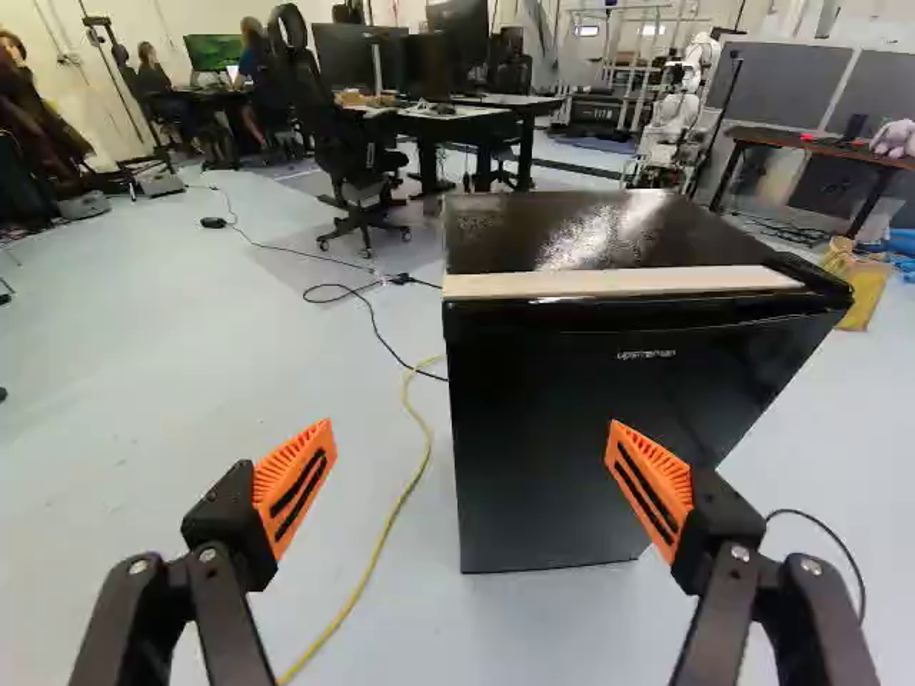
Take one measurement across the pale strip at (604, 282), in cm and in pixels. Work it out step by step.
True size ≈ 41.5 cm
Edge pixels: (442, 288), (789, 277)
Size in the image = √((789 − 442)² + (288 − 277)²) = 347 px
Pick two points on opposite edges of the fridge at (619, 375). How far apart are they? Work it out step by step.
True size ≈ 44.8 cm
Edge pixels: (448, 385), (801, 366)
Size in the image = √((801 − 448)² + (385 − 366)²) = 354 px
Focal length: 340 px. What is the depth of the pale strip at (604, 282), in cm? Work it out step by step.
Distance = focal length × true size ÷ size in the image = 340 × 41.5 ÷ 347 = 40.7 cm
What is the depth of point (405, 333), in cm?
159.7
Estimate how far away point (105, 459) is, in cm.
108.8
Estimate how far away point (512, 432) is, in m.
0.476
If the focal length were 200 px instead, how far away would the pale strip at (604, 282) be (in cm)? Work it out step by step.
Distance = focal length × true size ÷ size in the image = 200 × 41.5 ÷ 347 = 23.9 cm
